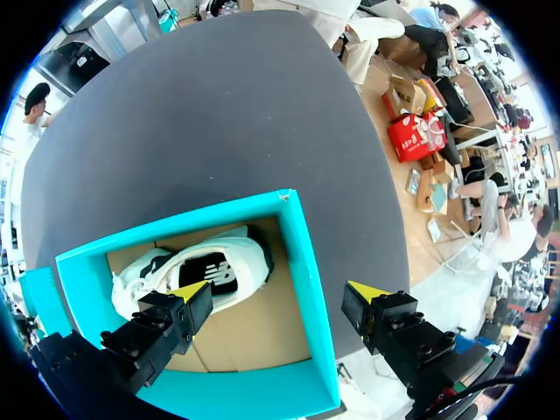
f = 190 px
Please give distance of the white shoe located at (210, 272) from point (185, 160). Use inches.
7.4 inches

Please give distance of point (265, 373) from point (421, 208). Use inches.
57.1 inches

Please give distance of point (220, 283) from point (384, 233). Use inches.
11.4 inches

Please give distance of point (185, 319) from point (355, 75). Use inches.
56.1 inches

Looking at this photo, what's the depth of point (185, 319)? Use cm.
6.8 centimeters

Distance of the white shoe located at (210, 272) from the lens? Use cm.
22.7 centimeters

